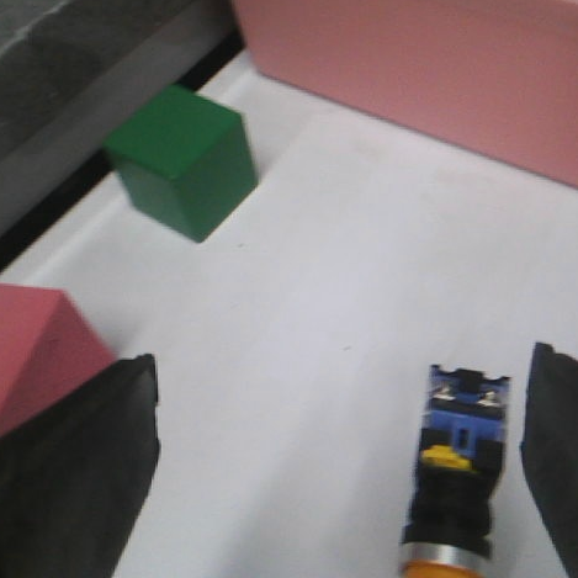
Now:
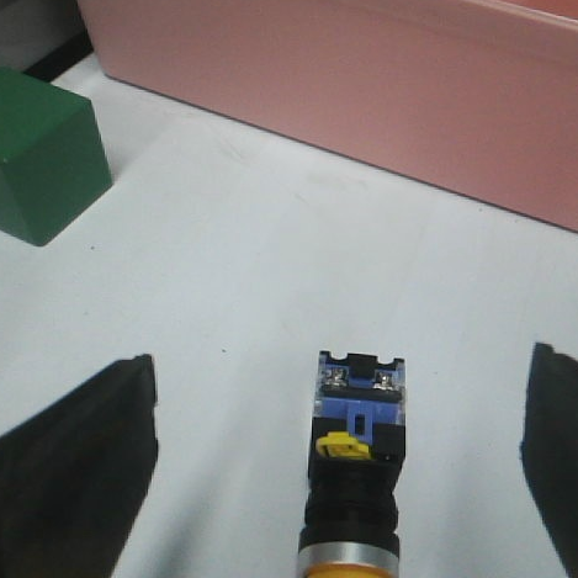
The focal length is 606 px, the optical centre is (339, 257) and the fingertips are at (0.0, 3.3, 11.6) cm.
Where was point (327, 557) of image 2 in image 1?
[424, 555]
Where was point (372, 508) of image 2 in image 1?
[467, 515]
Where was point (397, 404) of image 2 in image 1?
[498, 421]
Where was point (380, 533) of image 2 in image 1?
[471, 538]
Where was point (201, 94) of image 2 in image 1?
[340, 91]
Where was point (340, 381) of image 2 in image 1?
[448, 394]
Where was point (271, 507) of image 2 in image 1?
[380, 504]
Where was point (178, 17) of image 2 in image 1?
[322, 23]
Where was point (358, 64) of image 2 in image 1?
[489, 68]
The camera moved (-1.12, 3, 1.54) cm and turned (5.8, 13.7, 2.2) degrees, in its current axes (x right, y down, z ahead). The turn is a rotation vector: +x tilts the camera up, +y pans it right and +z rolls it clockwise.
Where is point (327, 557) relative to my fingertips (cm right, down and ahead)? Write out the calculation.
In image 1: (424, 555)
Lens distortion: small
With the camera's turn undone = (424, 555) rotated by (-5.8, -13.7, -2.2) degrees = (292, 632)
Parallax in y = 632 - 557 = 75 px
Pixels from centre = 632 - 257 = 375 px
Depth = (focal length * move down - pixels from centre * move ahead) / parallax = (606 * 3 - 375 * 1.54) / 75 = (1818 - 577.5) / 75 = 1240.5 / 75 = 16.5 cm
Right of the camera = (x - centre x) * depth / focal length = (327 - 339) * 16.5 / 606 = -0.3 cm
Down from the camera = (y - centre y) * depth / focal length = (557 - 257) * 16.5 / 606 = 8.2 cm
From the fingertips = (right, down, depth) - fingertips = (-0.3, 8.2, 16.5) - (0.0, 3.3, 11.6) = (-0.3, 4.9, 4.9) cm
Between the fingers? no
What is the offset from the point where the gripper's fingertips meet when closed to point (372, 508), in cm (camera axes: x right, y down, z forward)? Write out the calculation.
In image 1: (467, 515)
Lens distortion: small
With the camera's turn undone = (467, 515) rotated by (-5.8, -13.7, -2.2) degrees = (334, 581)
Parallax in y = 581 - 508 = 73 px
Pixels from centre = 581 - 257 = 324 px
Depth = (focal length * move down - pixels from centre * move ahead) / parallax = (606 * 3 - 324 * 1.54) / 73 = (1818 - 498.96) / 73 = 1319.04 / 73 = 18.1 cm
Right of the camera = (x - centre x) * depth / focal length = (372 - 339) * 18.1 / 606 = 1.0 cm
Down from the camera = (y - centre y) * depth / focal length = (508 - 257) * 18.1 / 606 = 7.5 cm
From the fingertips = (right, down, depth) - fingertips = (1.0, 7.5, 18.1) - (0.0, 3.3, 11.6) = (1.0, 4.2, 6.5) cm
Between the fingers? no
